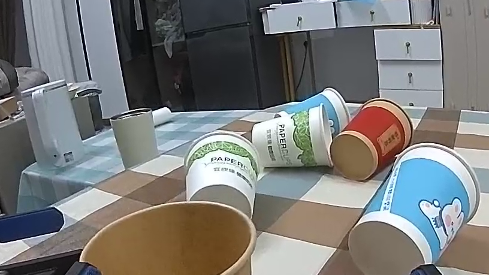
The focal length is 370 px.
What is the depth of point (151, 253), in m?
0.173
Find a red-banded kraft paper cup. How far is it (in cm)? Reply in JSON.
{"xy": [376, 135], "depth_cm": 35.7}
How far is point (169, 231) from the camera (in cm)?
17.5
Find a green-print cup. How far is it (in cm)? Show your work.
Location: (289, 140)
Edge pixels: (291, 115), (293, 166)
Size in the image = √((293 - 291)² + (166 - 115)²) = 51 px
Physical size ≈ 5.7 cm
Distance = focal length × physical size / size in the image = 370 × 5.7 / 51 = 41.4 cm
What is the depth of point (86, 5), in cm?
277.7
